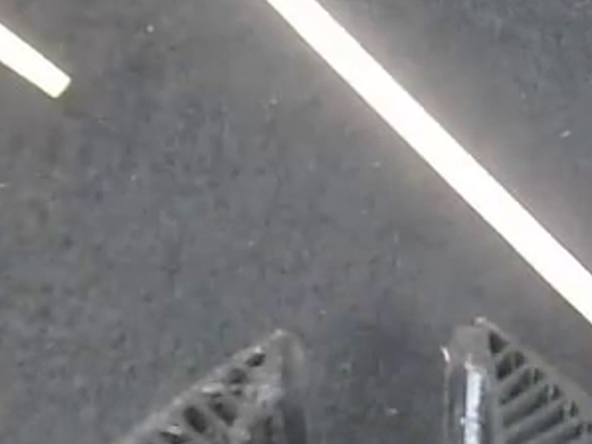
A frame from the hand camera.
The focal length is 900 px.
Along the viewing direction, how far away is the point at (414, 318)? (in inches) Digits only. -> 5.9
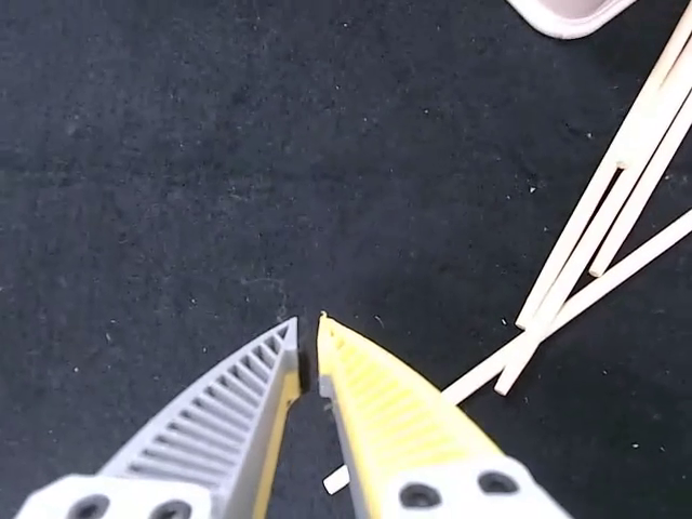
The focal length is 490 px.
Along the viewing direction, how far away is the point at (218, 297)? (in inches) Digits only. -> 6.7
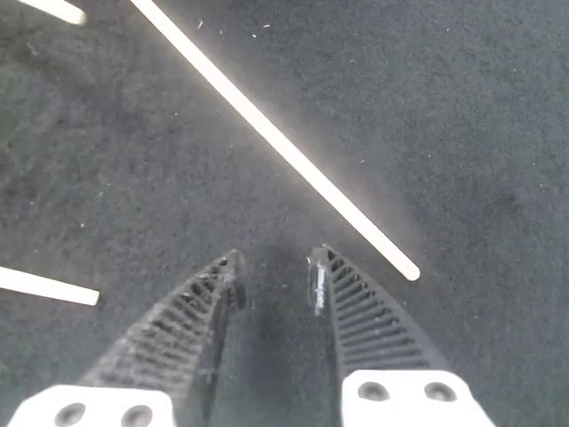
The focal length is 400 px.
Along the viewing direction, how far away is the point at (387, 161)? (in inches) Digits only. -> 6.5
